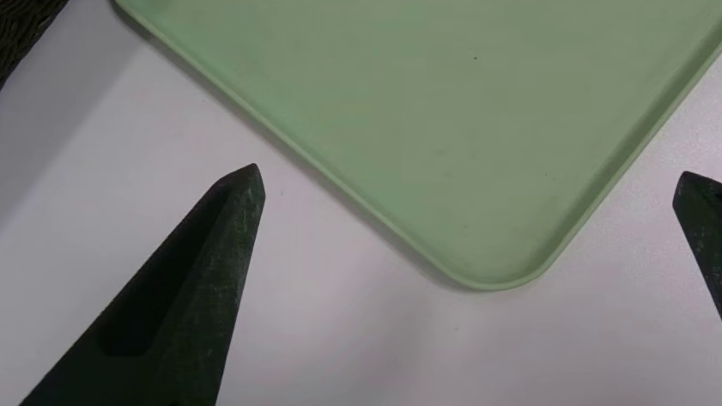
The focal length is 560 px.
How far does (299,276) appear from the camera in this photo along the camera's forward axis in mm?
273

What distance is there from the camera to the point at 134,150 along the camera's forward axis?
0.967 ft

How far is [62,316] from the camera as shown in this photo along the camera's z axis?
29.4cm

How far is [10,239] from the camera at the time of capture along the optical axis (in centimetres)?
30.3

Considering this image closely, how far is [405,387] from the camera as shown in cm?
25.8

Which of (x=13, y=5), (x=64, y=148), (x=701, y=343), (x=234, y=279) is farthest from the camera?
(x=64, y=148)

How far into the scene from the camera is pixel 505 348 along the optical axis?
0.822 feet

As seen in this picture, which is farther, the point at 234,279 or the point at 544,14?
the point at 544,14

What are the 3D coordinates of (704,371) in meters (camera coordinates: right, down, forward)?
(0.155, 0.076, 0.232)

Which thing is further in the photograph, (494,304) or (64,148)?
(64,148)

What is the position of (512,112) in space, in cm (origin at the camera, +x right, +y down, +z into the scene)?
(7.2, -4.3, 25.7)

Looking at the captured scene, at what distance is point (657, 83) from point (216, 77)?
21.2 centimetres

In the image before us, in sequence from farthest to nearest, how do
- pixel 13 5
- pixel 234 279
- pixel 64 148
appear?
pixel 64 148
pixel 13 5
pixel 234 279

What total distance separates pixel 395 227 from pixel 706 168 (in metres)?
0.147

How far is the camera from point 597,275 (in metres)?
0.245

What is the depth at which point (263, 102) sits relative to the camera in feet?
0.922

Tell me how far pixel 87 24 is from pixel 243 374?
7.81 inches

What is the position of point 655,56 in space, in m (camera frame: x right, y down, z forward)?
(0.139, -0.069, 0.246)

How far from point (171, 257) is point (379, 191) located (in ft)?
0.578

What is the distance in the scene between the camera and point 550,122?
253 millimetres

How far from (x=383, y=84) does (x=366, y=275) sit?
92mm

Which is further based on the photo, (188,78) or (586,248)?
(188,78)

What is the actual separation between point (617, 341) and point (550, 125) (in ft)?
0.342
